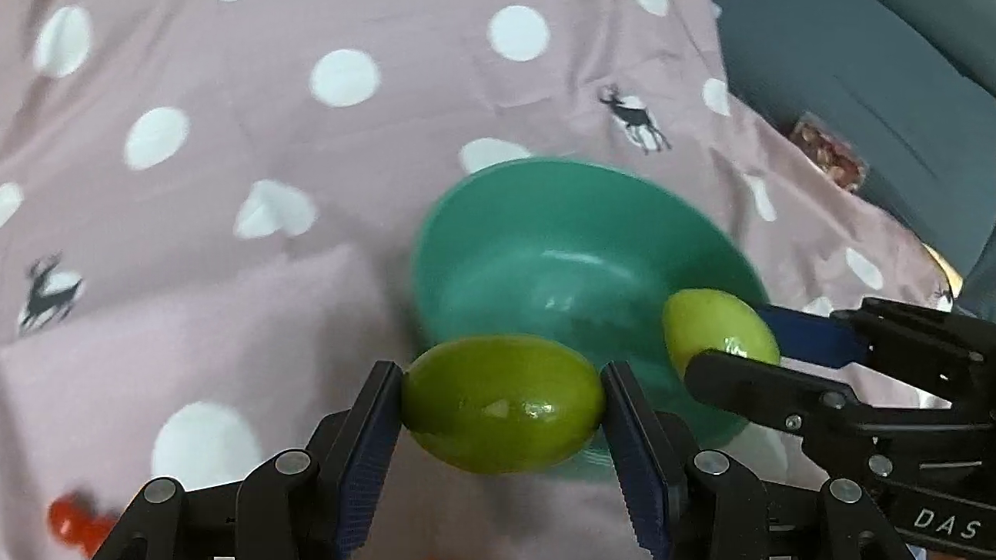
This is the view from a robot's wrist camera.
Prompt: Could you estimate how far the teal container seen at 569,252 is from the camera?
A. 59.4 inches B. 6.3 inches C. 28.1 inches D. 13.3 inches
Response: D

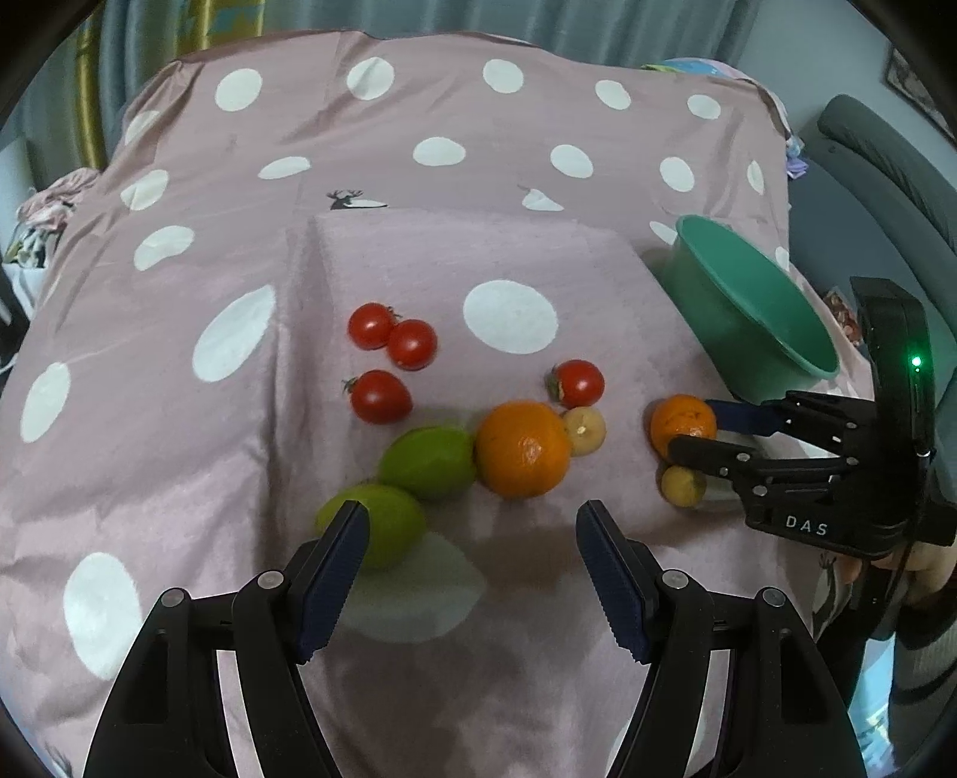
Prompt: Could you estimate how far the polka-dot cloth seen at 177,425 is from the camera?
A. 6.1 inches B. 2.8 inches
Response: A

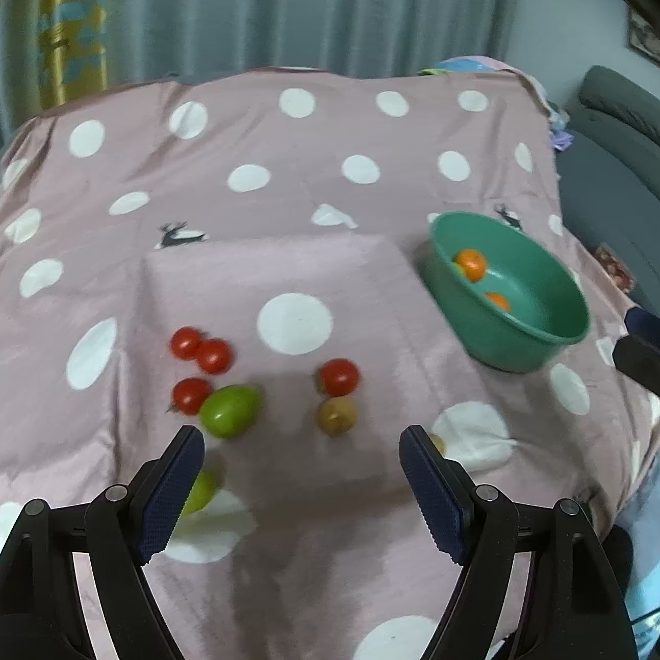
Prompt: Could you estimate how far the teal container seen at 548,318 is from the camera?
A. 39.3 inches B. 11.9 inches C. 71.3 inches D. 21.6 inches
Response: B

